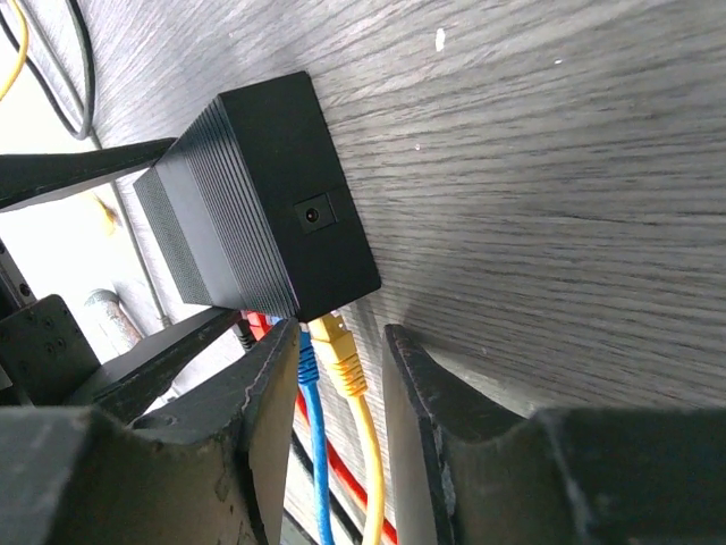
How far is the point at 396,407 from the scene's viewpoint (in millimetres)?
102

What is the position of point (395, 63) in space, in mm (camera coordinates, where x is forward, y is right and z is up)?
(110, 7, 47)

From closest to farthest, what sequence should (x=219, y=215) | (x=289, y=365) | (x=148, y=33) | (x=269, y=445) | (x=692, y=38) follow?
(x=692, y=38), (x=269, y=445), (x=289, y=365), (x=219, y=215), (x=148, y=33)

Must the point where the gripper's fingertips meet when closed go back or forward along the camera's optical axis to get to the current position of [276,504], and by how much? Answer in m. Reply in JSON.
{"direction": "back", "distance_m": 0.051}

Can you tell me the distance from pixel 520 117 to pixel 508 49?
1.2 cm

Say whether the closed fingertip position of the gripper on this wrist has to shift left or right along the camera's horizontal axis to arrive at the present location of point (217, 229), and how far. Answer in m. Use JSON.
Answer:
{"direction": "left", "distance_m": 0.042}

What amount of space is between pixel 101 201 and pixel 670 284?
530mm

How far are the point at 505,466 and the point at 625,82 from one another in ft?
0.205

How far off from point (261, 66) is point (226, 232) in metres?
0.054

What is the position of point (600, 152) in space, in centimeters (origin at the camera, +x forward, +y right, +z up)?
(8.2, 3.9, 2.0)

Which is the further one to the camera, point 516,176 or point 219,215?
point 219,215

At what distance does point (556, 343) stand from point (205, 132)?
109 millimetres

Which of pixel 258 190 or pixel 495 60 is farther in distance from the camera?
pixel 258 190

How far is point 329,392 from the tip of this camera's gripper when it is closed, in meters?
0.074

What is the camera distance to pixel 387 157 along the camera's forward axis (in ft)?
0.407

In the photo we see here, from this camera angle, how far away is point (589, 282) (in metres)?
0.094

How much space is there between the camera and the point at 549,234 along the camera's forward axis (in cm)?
9.6

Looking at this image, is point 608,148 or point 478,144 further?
point 478,144

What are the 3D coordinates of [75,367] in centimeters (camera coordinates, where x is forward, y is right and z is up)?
(20.3, -12.2, -4.0)

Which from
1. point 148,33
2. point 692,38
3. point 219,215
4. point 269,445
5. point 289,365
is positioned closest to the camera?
point 692,38

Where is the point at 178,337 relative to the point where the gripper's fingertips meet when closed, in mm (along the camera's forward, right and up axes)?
(48, -68, -9)

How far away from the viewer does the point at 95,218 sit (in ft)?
1.835

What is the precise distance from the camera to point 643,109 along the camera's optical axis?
7.4 cm

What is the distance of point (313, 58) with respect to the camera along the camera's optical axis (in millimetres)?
132

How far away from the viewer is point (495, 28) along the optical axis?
0.088 meters

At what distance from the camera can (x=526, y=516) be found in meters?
0.038
